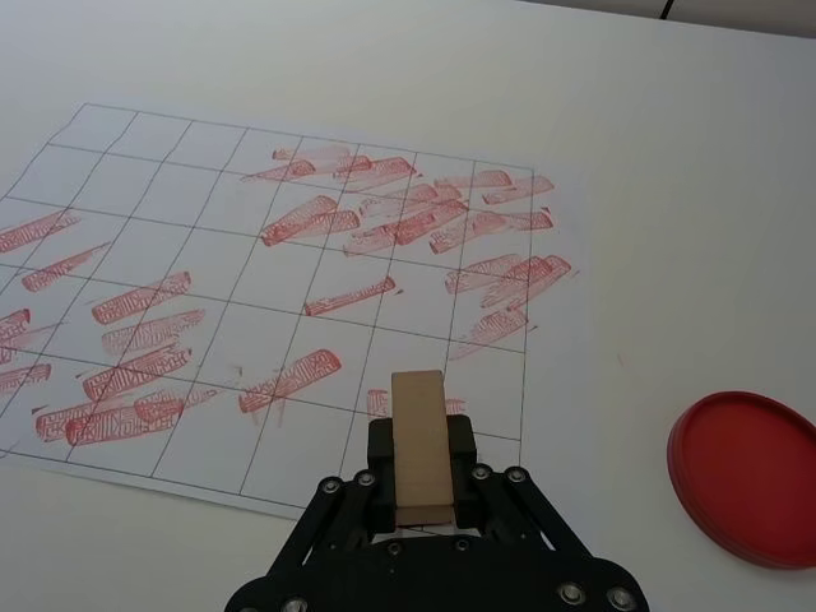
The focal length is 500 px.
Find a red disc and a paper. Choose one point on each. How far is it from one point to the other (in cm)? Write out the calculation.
Red disc: at (741, 449), depth ≈ 19.7 cm
Paper: at (219, 292), depth ≈ 22.9 cm
Offset in the image plane ≈ 22.7 cm
Depth offset = 22.9 − 19.7 = 3.2 cm
Total distance = √(offset in the image plane² + depth offset²) = √(22.7² + 3.2²) = 22.9 cm
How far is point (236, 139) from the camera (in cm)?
28.2
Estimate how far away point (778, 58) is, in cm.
34.3
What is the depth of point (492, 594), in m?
0.10
